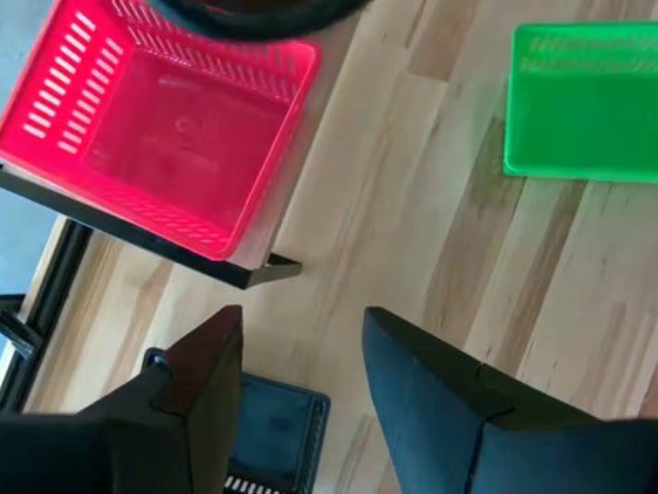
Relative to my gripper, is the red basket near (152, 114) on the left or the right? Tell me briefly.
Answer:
Going by the photo, left.
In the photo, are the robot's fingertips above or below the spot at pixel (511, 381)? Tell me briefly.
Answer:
In the photo, the robot's fingertips are above the spot at pixel (511, 381).
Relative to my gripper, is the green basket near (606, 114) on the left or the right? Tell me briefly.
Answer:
Going by the photo, right.
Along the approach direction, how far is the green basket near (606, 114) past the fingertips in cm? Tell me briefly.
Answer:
The green basket near (606, 114): 29 cm.
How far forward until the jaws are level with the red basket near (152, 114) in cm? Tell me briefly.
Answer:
20 cm from the fingertips.
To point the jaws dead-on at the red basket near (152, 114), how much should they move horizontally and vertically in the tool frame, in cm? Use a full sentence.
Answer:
Move the gripper 9 cm to the left and 4 cm up.
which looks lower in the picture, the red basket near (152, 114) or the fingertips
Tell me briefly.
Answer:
The fingertips are lower in the picture.
